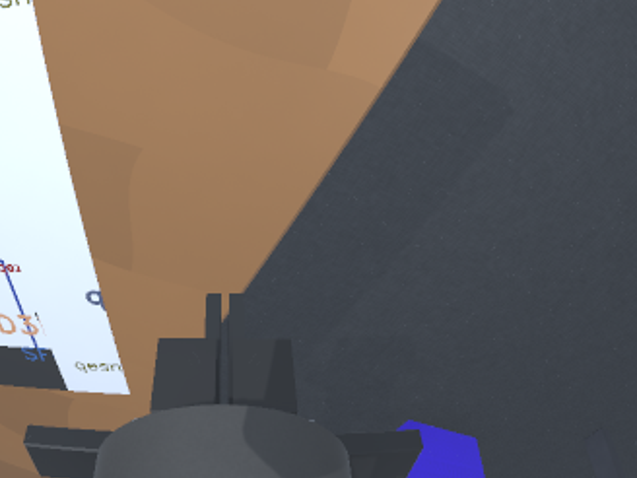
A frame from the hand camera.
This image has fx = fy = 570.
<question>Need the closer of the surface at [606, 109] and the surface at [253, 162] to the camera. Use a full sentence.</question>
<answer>In the comparison between the surface at [606, 109] and the surface at [253, 162], the closer to the camera is the surface at [253, 162].</answer>
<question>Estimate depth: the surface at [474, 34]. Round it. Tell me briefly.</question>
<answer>The depth at the surface at [474, 34] is 95 cm.</answer>
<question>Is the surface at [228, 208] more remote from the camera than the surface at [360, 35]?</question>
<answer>yes</answer>
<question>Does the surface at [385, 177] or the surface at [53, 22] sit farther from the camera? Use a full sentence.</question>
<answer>Between the surface at [385, 177] and the surface at [53, 22], the object deeper in the scene is the surface at [385, 177].</answer>
